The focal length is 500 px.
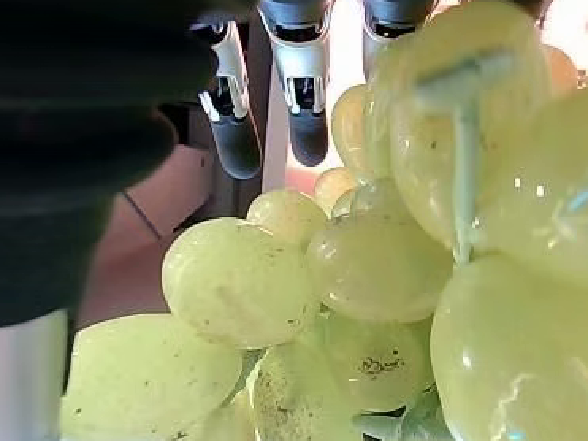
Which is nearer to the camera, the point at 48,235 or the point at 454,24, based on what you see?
the point at 48,235

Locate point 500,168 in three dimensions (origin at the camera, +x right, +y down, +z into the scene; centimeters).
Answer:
(3.0, -0.7, 7.0)

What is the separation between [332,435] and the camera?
0.10 meters

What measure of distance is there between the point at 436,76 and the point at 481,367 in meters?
0.04

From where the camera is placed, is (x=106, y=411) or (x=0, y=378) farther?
(x=106, y=411)

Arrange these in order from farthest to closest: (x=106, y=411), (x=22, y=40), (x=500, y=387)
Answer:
1. (x=106, y=411)
2. (x=500, y=387)
3. (x=22, y=40)

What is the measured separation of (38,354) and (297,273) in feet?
0.14

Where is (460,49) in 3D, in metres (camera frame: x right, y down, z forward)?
(0.027, -0.026, 0.081)

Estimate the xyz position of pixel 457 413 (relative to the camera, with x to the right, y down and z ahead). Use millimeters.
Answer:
(25, 29, 70)

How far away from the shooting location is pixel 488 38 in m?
0.08

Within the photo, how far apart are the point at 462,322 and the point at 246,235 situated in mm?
42

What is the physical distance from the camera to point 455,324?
0.07 m

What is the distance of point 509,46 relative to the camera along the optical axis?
7.9 centimetres

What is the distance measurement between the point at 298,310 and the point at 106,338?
3.4 centimetres

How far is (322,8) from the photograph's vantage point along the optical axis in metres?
0.17

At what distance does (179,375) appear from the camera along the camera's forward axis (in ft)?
0.29

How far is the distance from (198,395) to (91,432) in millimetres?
19

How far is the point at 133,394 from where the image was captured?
3.39 inches

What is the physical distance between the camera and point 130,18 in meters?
0.05

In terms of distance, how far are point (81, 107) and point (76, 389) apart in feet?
0.18

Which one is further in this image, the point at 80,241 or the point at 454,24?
the point at 454,24

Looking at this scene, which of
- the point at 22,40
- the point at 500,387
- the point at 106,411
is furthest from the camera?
the point at 106,411

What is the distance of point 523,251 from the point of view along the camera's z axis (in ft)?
0.22
